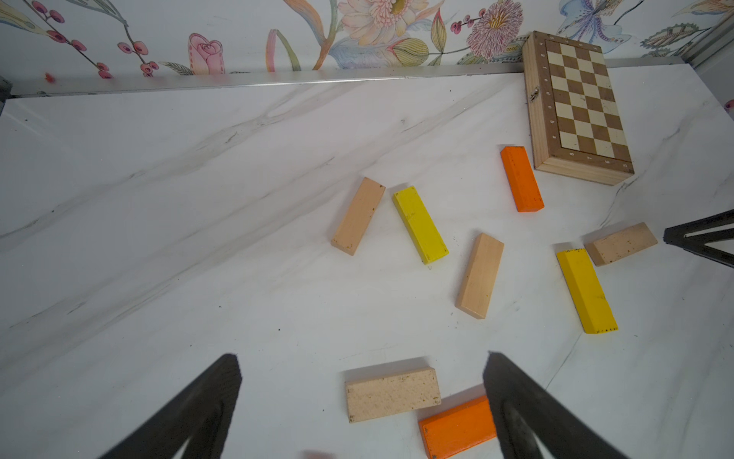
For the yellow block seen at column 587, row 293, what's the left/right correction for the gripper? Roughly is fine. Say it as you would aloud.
Right twenty-six centimetres
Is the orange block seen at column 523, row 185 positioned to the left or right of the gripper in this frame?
Right
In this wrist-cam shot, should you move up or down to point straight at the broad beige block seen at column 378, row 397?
Down
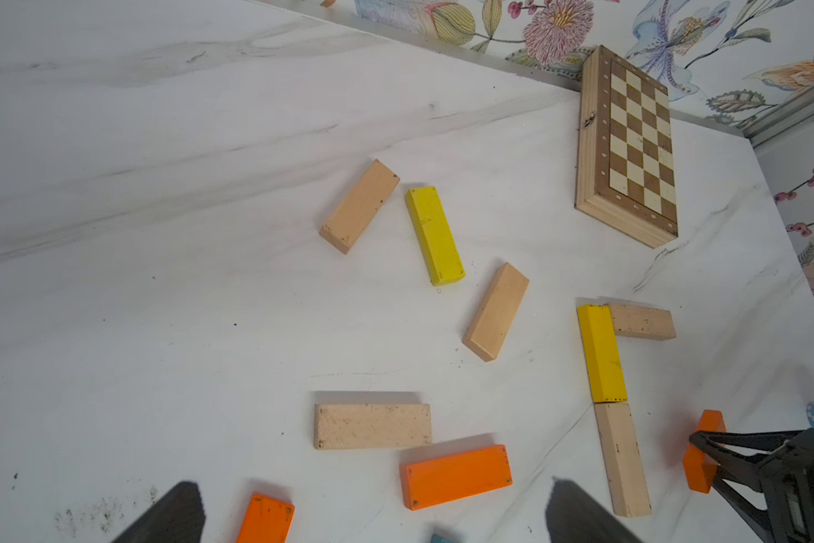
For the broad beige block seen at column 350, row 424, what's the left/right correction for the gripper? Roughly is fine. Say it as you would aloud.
Left two centimetres
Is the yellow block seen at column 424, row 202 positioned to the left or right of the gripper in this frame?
Right
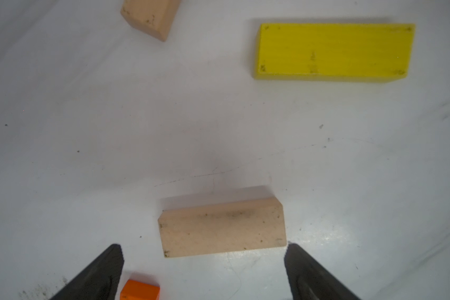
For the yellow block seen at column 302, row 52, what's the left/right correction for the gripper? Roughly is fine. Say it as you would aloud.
Right six centimetres
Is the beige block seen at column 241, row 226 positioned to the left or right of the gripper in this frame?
Right
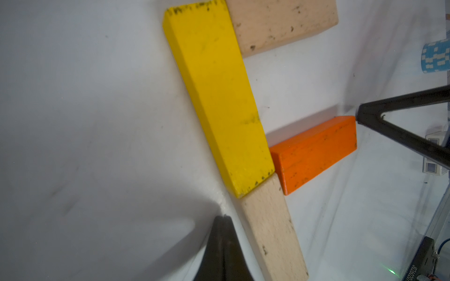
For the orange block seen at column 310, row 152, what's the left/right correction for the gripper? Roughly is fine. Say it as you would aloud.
Right six centimetres
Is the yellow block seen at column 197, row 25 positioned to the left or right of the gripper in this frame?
Left
